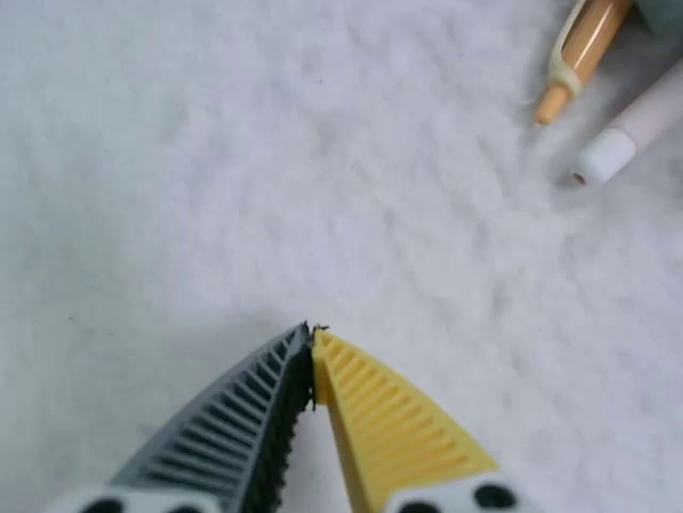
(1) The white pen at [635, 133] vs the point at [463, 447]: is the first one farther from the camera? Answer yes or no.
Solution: yes
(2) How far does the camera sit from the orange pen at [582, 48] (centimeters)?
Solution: 17 centimeters
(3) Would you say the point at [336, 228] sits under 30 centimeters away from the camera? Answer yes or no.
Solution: yes
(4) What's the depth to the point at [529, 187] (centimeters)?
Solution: 17 centimeters
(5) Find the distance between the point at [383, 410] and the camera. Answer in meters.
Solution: 0.10 meters
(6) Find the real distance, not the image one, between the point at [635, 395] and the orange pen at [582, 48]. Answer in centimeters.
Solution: 12 centimeters
